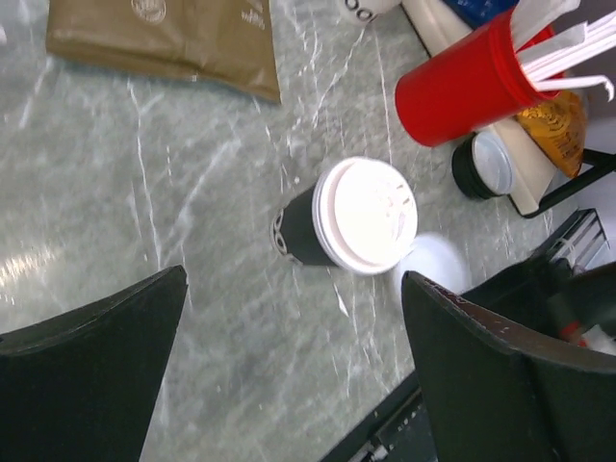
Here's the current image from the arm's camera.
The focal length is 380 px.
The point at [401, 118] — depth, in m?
Roughly 0.483 m
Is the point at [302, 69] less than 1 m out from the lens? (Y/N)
Y
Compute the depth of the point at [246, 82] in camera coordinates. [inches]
Roughly 14.0 in
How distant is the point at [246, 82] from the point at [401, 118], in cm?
Roughly 22.0 cm
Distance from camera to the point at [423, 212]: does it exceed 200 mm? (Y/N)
Y
